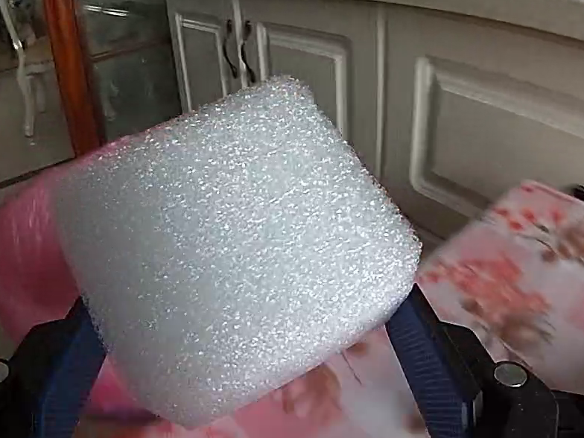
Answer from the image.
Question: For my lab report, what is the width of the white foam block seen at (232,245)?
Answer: Best guess: 6.8 centimeters.

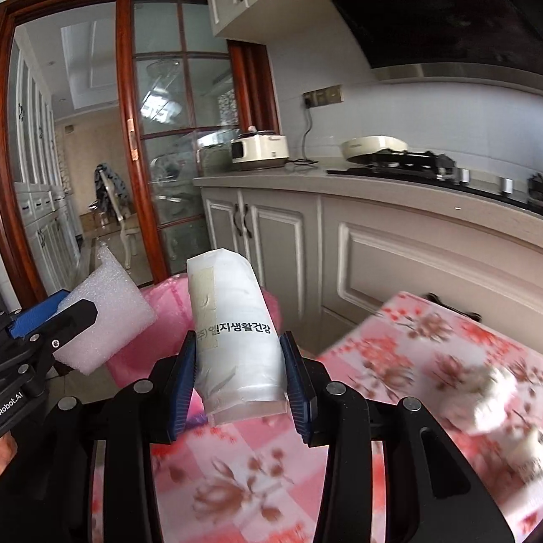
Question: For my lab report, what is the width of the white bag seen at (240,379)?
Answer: Best guess: 3.5 centimeters.

